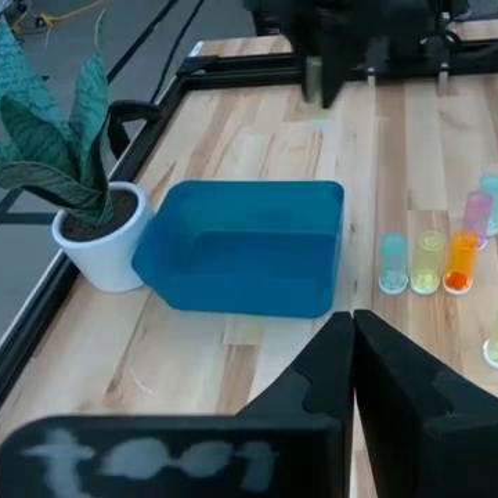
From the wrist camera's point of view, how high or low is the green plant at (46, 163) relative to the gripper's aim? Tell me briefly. 0.3 centimeters up in the wrist view.
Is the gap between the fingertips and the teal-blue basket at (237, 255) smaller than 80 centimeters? Yep
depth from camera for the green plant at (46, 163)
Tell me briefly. Approximately 34.1 centimeters.
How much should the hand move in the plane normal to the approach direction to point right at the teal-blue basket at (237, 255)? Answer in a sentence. You'd move 9.5 centimeters left and 11.0 centimeters down.
